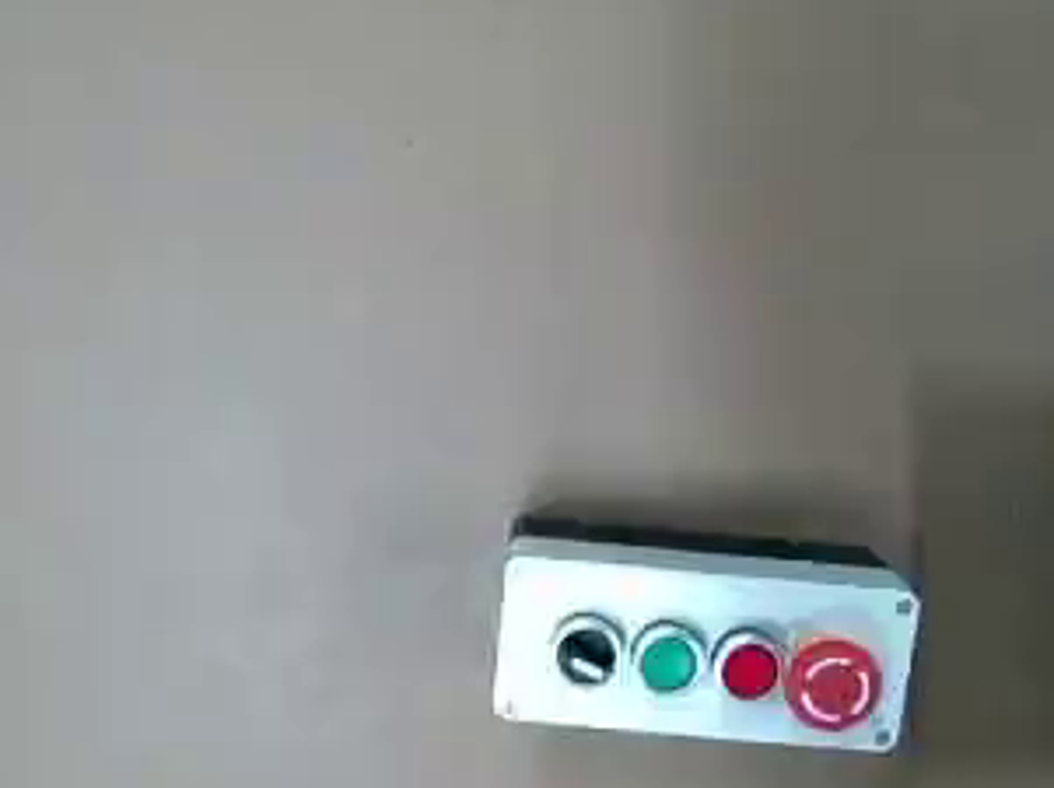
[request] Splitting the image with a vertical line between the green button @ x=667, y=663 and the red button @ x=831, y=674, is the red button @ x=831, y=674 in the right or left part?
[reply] Right.
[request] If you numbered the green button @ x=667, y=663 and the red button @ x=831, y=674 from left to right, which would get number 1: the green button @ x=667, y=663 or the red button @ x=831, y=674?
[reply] The green button.
